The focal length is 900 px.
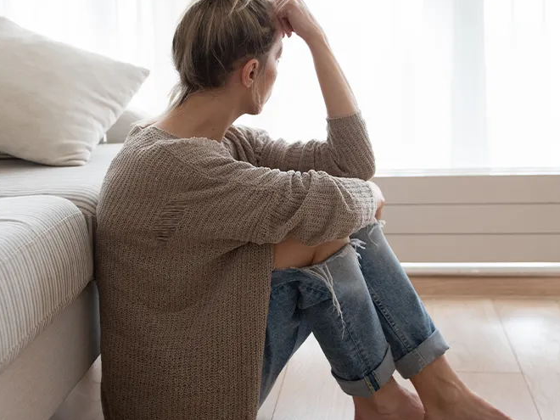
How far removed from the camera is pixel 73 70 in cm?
195

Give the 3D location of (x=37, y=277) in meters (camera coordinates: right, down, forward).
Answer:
(-0.33, 0.09, 1.20)

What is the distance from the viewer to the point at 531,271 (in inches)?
106

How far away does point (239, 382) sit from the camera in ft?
4.43

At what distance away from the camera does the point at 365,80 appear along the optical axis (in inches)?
103

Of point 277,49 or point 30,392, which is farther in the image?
point 277,49

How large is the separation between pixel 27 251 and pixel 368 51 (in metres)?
1.61

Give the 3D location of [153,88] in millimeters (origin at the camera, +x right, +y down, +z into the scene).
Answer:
(-378, -362, 2651)

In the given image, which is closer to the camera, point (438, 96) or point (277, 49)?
point (277, 49)

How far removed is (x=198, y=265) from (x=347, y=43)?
1396mm

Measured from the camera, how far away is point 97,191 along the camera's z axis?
1.57m

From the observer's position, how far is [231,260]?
1.37 meters

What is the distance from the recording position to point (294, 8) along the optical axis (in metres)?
1.50

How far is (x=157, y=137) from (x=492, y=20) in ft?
4.88

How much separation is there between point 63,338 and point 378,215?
2.27 ft

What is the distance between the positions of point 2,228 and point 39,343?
0.20 metres

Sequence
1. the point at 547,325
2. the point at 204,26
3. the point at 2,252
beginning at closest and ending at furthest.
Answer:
the point at 2,252, the point at 204,26, the point at 547,325

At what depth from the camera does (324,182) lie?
134 centimetres

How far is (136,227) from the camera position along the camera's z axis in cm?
136

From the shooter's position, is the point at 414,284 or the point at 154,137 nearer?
the point at 154,137

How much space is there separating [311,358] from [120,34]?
46.5 inches

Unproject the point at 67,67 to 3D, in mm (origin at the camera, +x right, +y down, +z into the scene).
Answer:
(-468, -315, 1945)

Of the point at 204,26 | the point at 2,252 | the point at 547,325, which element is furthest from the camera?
the point at 547,325
